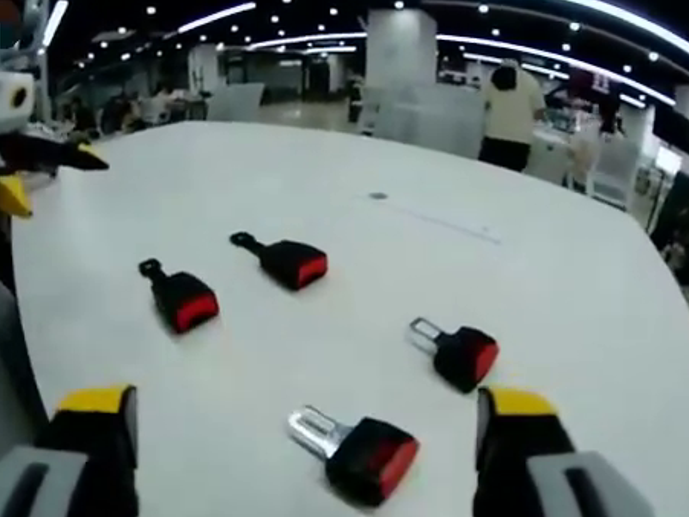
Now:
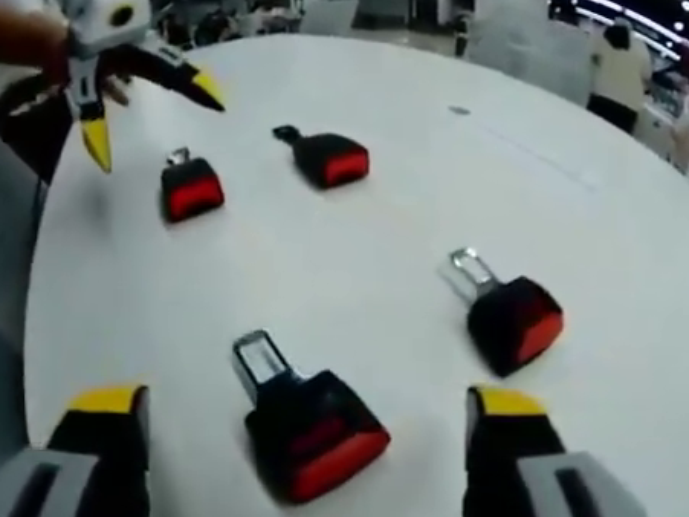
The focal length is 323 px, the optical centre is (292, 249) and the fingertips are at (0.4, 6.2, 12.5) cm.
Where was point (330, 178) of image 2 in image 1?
[300, 280]
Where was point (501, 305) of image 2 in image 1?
[458, 347]
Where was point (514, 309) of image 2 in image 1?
[465, 350]
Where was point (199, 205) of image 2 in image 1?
[199, 317]
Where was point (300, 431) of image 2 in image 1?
[370, 454]
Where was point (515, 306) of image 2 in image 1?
[466, 348]
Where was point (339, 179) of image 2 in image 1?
[307, 280]
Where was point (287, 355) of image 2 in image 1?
[326, 417]
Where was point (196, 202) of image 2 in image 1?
[197, 315]
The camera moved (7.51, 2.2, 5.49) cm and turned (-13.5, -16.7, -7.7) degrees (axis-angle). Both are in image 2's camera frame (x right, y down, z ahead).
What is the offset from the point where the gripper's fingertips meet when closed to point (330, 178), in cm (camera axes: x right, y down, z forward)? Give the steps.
Same point in image 1: (300, 280)
Lens distortion: small
Corrected for the turn = (300, 280) rotated by (13.5, 16.7, 7.7) degrees = (399, 210)
Shift in x = 399 - 330 = 69 px
Pixels from centre = 399 - 292 = 107 px
Depth = (focal length * move right - pixels from centre * move ahead) / shift = (323 * 7.51 - 107 * 5.49) / 69 = (2425.73 - 587.43) / 69 = 1838.3 / 69 = 26.6 cm
Right of the camera = (x - centre x) * depth / focal length = (330 - 292) * 26.6 / 323 = 3.1 cm
Down from the camera = (y - centre y) * depth / focal length = (178 - 249) * 26.6 / 323 = -5.8 cm
Offset = (right, down, depth) - fingertips = (3.1, -5.8, 26.6) - (0.4, 6.2, 12.5) = (2.7, -12.0, 14.1) cm
Is that point where the fingertips would close? no
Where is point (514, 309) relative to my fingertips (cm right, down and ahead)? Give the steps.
Same point in image 1: (465, 350)
Lens distortion: too large to triangulate
Depth by eye: about 13.7 cm
Right of the camera: about 11.5 cm
Down from the camera: about 3.1 cm
Offset = (right, down, depth) - fingertips = (11.5, 3.1, 13.7) - (0.4, 6.2, 12.5) = (11.1, -3.1, 1.2) cm
Is that point where the fingertips would close? no
